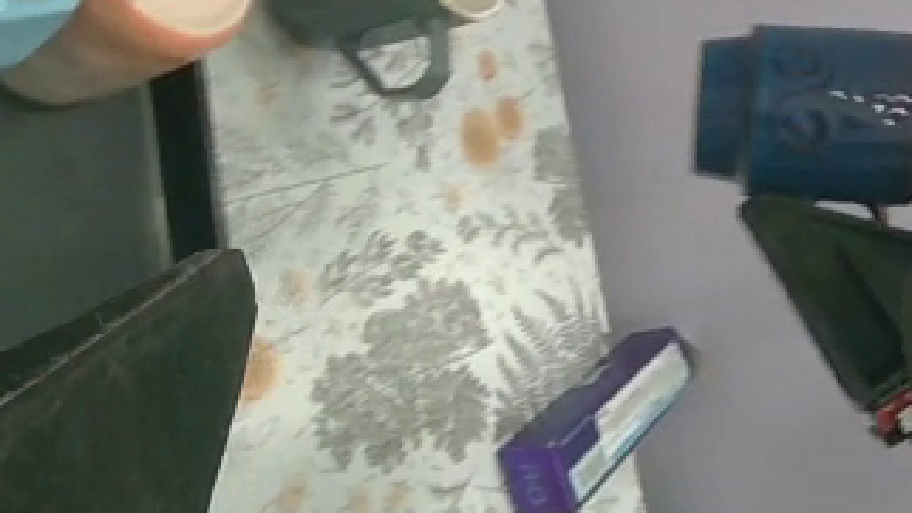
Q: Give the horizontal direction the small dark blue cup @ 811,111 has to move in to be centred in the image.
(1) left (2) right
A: 1
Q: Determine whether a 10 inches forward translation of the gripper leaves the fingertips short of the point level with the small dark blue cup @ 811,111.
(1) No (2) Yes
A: 1
